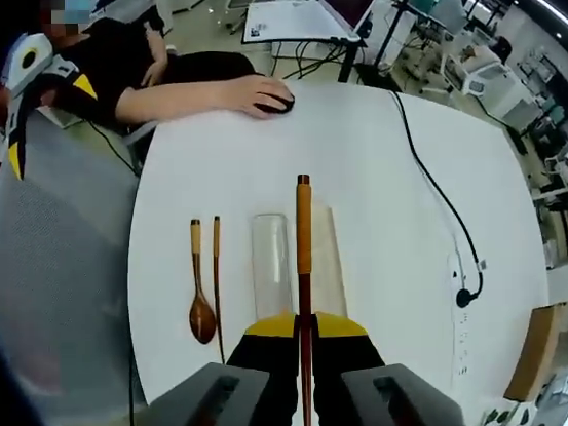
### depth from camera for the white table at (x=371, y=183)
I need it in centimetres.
36.5 cm

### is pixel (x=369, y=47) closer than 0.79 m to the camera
no

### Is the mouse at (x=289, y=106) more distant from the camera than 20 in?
no

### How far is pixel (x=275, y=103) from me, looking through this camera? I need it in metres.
0.379 m

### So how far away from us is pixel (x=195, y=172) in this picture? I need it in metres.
0.357 m

